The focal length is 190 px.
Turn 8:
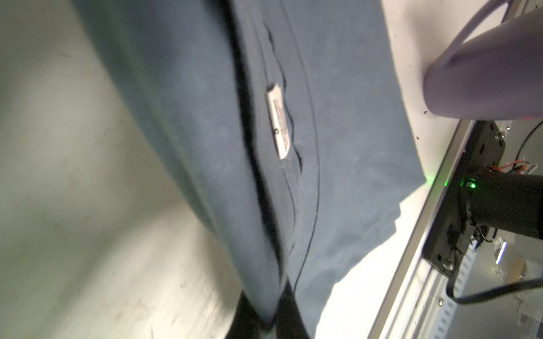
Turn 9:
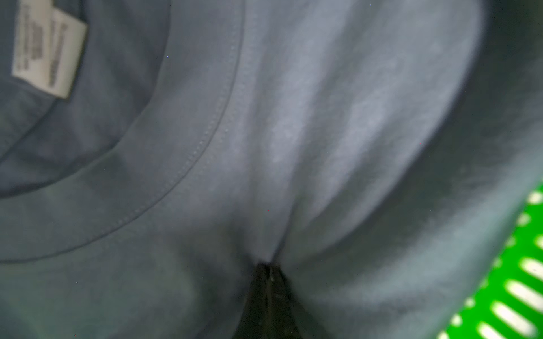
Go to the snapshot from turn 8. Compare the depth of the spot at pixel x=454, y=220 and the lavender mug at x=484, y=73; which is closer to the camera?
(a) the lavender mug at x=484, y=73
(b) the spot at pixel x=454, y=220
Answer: (a) the lavender mug at x=484, y=73
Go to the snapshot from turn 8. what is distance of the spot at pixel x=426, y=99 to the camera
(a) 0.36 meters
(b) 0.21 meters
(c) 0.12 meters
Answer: (b) 0.21 meters
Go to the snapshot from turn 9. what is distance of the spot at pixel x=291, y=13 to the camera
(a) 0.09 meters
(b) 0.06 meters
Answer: (b) 0.06 meters
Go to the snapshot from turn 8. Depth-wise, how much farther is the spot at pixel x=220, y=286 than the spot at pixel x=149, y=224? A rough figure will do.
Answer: 0.02 meters
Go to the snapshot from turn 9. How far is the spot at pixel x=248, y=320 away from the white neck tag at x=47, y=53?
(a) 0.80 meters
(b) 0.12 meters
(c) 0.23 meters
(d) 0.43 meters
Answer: (b) 0.12 meters
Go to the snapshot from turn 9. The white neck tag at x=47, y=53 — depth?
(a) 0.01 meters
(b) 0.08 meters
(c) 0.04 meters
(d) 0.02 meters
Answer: (b) 0.08 meters
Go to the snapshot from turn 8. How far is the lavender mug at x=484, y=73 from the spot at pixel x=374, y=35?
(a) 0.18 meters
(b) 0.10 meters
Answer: (b) 0.10 meters
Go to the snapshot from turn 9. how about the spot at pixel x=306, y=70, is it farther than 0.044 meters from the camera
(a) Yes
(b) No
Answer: (a) Yes
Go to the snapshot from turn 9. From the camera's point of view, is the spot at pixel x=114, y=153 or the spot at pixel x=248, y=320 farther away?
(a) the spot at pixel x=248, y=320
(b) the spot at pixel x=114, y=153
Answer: (b) the spot at pixel x=114, y=153
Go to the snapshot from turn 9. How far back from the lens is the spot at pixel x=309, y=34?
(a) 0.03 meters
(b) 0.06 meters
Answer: (b) 0.06 meters
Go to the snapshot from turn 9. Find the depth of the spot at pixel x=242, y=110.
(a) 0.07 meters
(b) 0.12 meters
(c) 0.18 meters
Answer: (a) 0.07 meters
